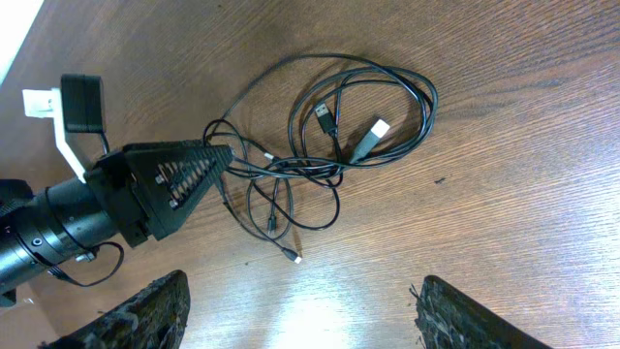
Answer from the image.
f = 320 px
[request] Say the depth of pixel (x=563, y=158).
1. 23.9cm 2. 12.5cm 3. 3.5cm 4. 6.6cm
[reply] 1
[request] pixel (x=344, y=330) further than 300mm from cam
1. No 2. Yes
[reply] 2
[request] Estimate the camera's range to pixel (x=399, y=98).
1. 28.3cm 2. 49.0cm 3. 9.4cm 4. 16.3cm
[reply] 1
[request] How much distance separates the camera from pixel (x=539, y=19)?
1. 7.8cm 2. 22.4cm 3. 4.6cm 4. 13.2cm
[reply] 2
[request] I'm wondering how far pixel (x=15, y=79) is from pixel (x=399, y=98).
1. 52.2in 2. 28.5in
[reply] 2
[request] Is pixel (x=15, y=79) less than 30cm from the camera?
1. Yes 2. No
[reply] 2
